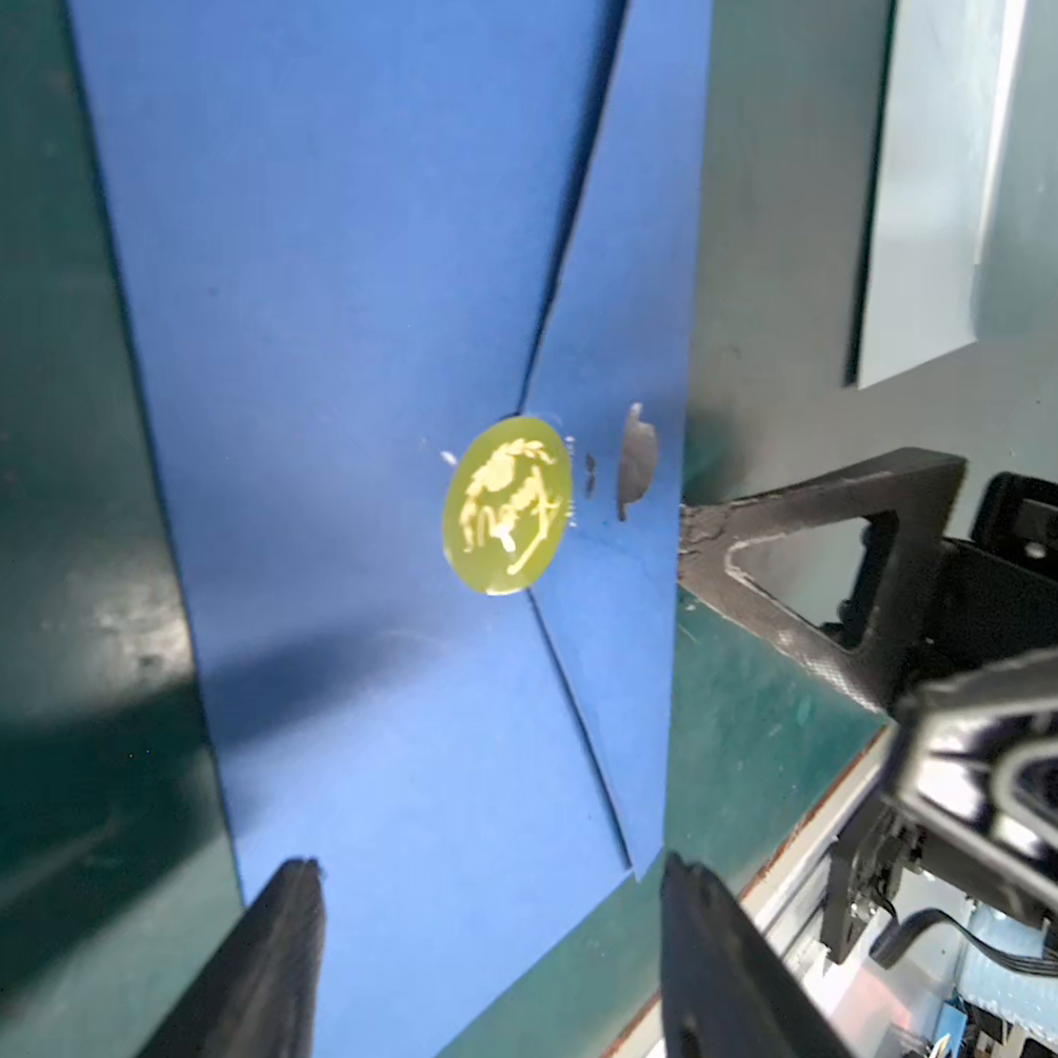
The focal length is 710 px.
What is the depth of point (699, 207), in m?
0.149
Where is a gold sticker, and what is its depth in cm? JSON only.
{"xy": [513, 478], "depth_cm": 12.8}
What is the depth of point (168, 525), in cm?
8.8
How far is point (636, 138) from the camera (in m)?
0.130
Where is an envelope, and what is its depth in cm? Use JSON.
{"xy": [394, 83], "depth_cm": 9.5}
